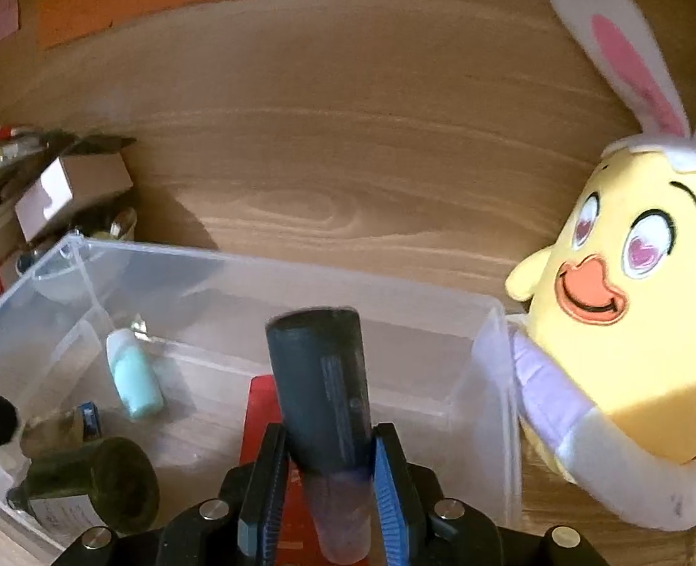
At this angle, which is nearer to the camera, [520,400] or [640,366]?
[640,366]

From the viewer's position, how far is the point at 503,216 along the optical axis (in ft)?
0.803

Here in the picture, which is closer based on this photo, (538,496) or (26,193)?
(538,496)

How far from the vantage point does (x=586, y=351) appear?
133mm

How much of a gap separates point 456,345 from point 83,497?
0.619ft

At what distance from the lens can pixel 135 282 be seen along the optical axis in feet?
0.692

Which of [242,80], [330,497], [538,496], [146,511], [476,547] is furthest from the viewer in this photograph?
[242,80]

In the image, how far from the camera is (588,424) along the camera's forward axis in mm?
112

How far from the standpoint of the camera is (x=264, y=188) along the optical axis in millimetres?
269

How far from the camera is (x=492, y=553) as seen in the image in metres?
0.056

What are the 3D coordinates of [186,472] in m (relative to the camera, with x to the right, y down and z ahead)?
(-0.082, 0.094, 0.167)

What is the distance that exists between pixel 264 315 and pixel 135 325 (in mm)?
105

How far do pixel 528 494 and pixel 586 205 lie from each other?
150mm

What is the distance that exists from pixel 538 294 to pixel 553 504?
0.113m

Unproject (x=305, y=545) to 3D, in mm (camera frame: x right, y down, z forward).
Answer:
(-15, 97, 120)

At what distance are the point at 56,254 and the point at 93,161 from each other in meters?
0.088

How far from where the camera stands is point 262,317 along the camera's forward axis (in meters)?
0.208

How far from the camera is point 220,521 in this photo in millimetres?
64

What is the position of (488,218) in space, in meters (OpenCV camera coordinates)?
(0.094, -0.046, 0.248)

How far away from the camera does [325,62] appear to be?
8.33 inches

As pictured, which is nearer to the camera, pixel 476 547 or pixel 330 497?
pixel 476 547

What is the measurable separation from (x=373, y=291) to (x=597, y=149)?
17.4 cm

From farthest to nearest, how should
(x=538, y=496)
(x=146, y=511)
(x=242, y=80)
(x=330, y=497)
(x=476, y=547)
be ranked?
(x=242, y=80) > (x=538, y=496) > (x=146, y=511) > (x=330, y=497) > (x=476, y=547)
